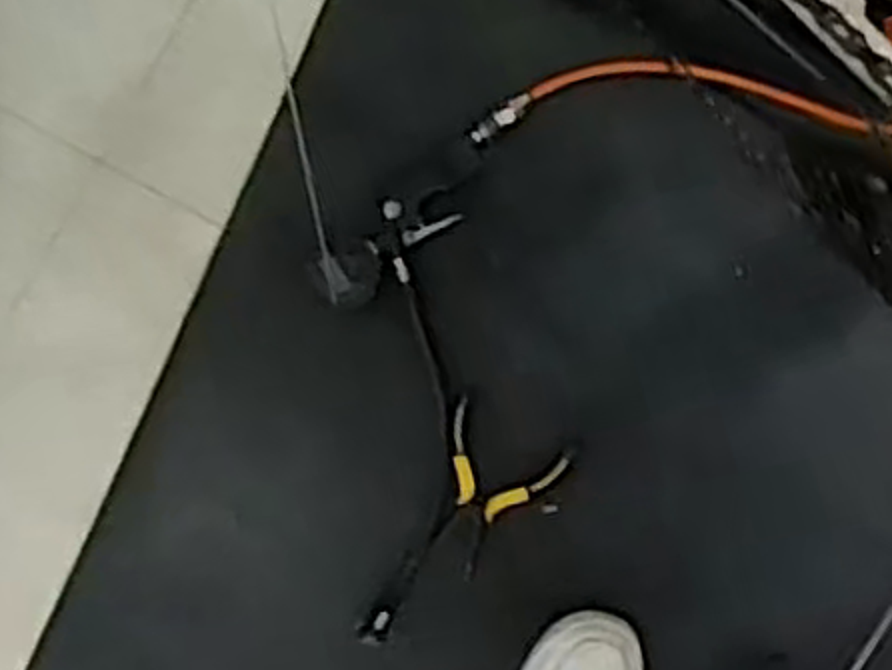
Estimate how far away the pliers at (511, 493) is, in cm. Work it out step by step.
Edge pixels: (465, 397), (466, 575)
Physical size across the view ~ 15.7 cm
Size in the image = sqrt((466 - 465)**2 + (575 - 397)**2) = 178 px
Focal length ~ 1310 px
Distance from the camera = focal length * physical size / size in the image = 1310 * 15.7 / 178 = 115.5 cm
